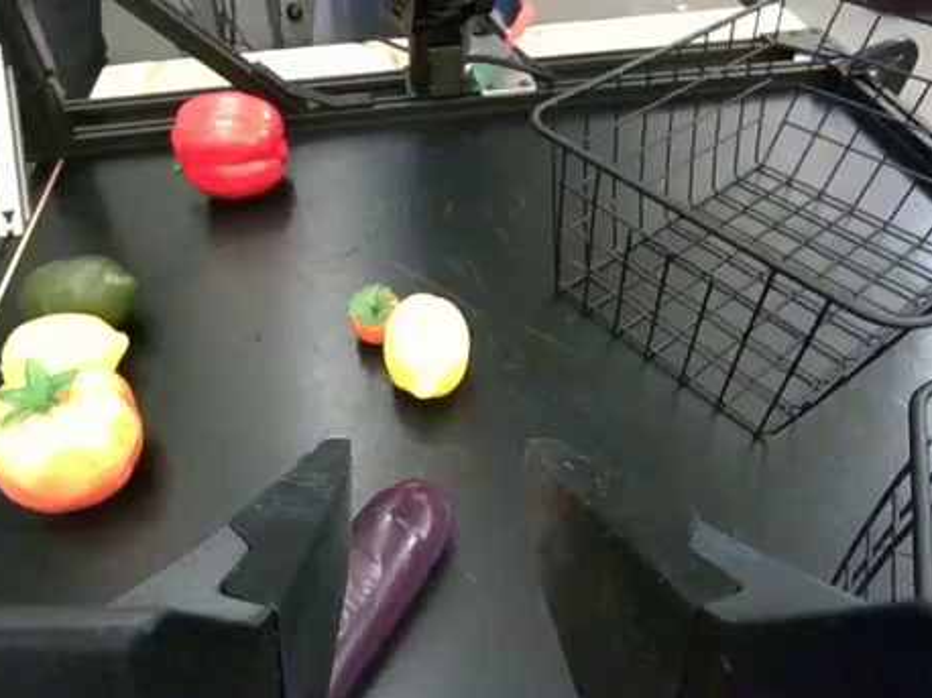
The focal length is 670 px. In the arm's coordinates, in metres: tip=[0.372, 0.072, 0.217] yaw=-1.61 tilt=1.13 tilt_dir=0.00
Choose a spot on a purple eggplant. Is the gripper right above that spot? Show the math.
Purple eggplant: at (385, 580)
Going straight down, the gripper lands: below the image
Error right in the image: about -0.029 m
Error up in the image: about 0.070 m
Image right, in the arm's axes = (cos(yaw), sin(yaw)) = (cos(-1.61), sin(-1.61)) = (-0.039, -0.999)
Image up, in the arm's axes = (-sin(yaw), cos(yaw)) = (0.999, -0.039)
Move = error right * image right + error up * image up = -0.029 * (-0.039, -0.999) + 0.070 * (0.999, -0.039) = (0.071, 0.026) m
New position = tip + move = (0.372, 0.072) + (0.071, 0.026) = (0.443, 0.098) m
Distance to move = sqrt(0.071^2 + 0.026^2) = 0.076 m
Lined up (within 0.02 m)? 0.076 >= 0.02, so no
